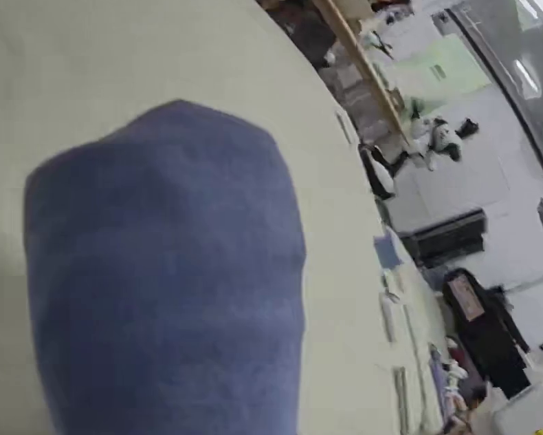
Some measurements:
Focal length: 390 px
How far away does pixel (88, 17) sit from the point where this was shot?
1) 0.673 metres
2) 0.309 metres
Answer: 2
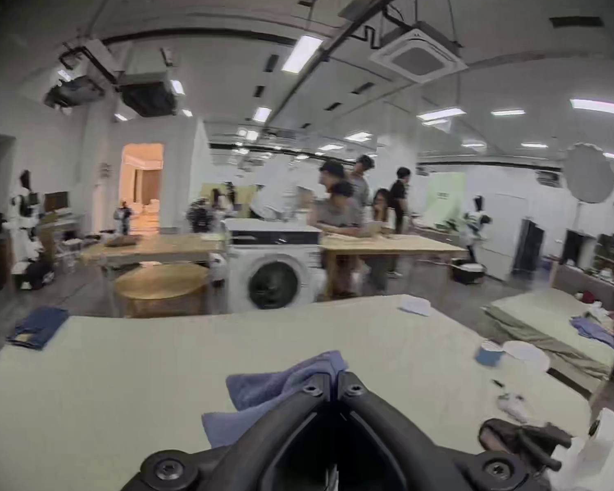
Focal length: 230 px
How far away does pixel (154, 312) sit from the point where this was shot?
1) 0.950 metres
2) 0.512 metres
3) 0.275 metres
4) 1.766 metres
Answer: 4
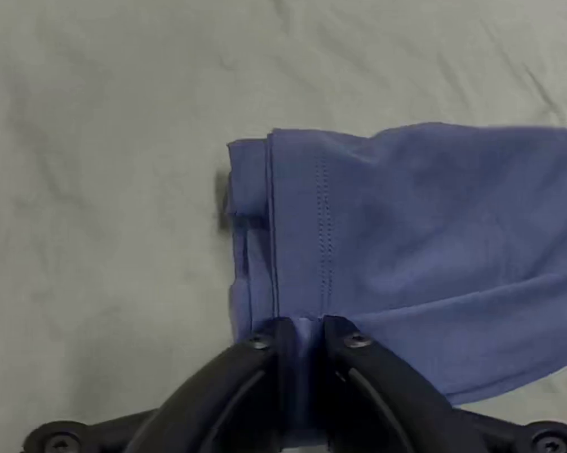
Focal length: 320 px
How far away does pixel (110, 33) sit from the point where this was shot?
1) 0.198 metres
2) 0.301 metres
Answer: 1
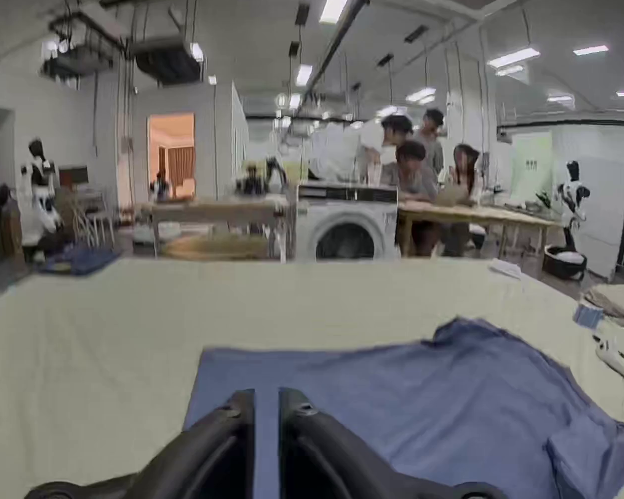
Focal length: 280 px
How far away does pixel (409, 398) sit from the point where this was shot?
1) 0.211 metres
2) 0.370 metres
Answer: 2
